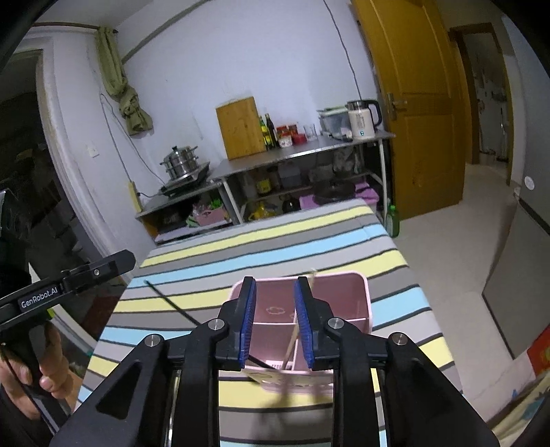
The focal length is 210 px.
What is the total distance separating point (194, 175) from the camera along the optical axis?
4.099ft

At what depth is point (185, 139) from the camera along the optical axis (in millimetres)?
1478

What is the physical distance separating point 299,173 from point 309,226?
3.412ft

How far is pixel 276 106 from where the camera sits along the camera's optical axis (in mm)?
1346

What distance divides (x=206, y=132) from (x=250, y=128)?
367mm

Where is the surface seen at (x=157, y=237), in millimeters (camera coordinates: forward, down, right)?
(1453, 52, -884)

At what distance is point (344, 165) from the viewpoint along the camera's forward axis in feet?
4.695

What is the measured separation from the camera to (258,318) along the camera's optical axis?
10.19 inches

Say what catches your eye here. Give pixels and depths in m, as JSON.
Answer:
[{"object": "pink utensil holder", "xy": [364, 303], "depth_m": 0.179}, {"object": "wooden chopstick", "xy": [290, 344], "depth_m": 0.203}]

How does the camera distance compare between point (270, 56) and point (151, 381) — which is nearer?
point (151, 381)

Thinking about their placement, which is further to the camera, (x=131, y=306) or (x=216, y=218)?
(x=216, y=218)

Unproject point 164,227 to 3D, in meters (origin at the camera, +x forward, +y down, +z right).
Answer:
(1.470, -0.022, -0.826)

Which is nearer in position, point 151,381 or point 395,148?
point 151,381

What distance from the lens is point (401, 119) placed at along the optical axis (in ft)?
3.399

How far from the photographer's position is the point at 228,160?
151.4 cm

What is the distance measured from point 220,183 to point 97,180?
0.841 metres

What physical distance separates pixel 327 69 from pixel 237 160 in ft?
3.168

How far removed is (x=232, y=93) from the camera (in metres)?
1.297
